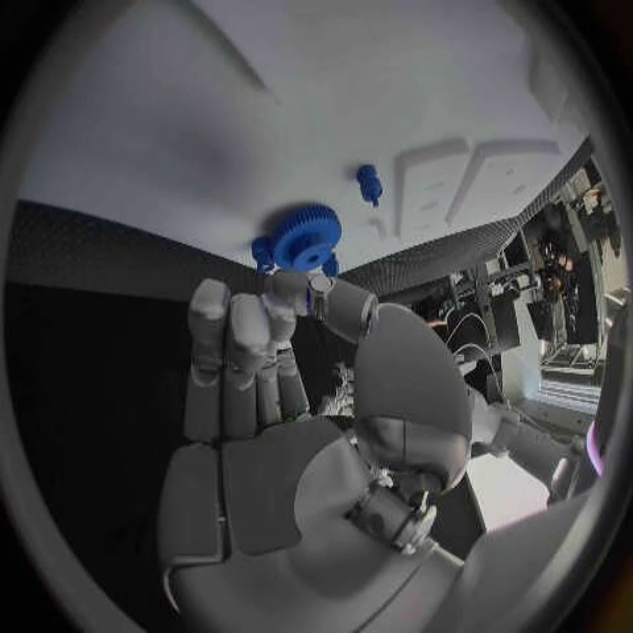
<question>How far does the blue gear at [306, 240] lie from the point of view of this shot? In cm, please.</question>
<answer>about 12.9 centimetres</answer>
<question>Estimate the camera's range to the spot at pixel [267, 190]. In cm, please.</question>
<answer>about 9.9 centimetres</answer>
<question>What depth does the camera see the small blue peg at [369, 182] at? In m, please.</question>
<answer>about 0.093 metres</answer>
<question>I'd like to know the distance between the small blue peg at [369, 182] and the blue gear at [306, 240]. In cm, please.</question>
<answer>about 5.7 centimetres</answer>
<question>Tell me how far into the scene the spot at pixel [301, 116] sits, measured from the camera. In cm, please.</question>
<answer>about 6.1 centimetres</answer>
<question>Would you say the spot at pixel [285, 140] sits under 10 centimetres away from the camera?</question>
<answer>yep</answer>
